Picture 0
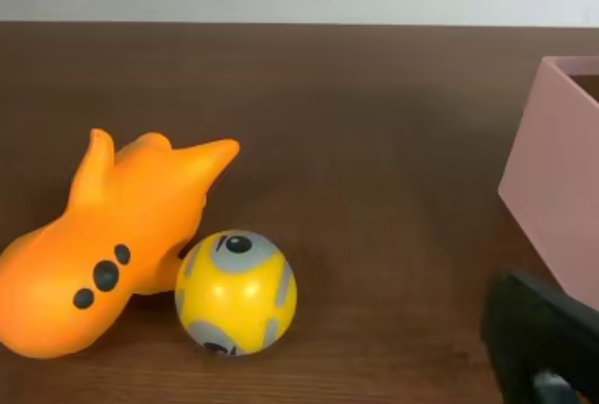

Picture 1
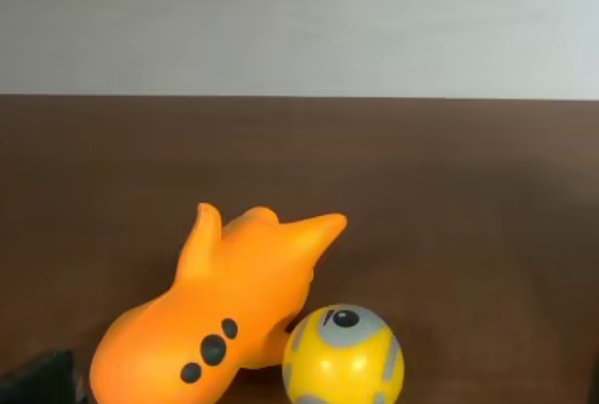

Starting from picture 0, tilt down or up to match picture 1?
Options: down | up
up

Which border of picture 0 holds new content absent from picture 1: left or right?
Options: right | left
right

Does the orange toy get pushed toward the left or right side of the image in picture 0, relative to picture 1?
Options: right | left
left

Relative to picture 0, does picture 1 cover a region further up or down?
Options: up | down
up

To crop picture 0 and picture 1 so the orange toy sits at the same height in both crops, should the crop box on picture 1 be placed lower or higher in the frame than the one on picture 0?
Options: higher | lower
lower

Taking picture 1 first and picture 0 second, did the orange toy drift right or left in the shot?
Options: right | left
left

